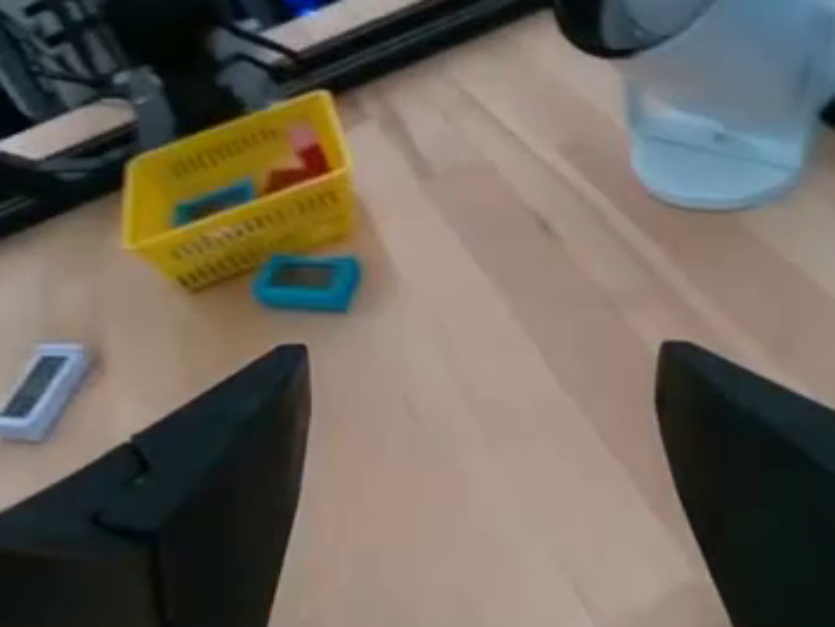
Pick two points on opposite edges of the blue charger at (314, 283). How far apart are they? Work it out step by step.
True size ≈ 6.6 cm
Edges: (256, 281), (357, 285)
Size in the image = √((357 - 256)² + (285 - 281)²) = 101 px
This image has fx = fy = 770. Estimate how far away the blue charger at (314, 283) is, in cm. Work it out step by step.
Distance from the camera = focal length · true size / size in the image = 770 · 6.6 / 101 = 50.3 cm
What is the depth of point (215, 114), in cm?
61.4
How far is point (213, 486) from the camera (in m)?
0.070
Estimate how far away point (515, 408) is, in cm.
38.3
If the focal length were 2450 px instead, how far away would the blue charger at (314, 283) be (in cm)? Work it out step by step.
Distance from the camera = focal length · true size / size in the image = 2450 · 6.6 / 101 = 160.1 cm
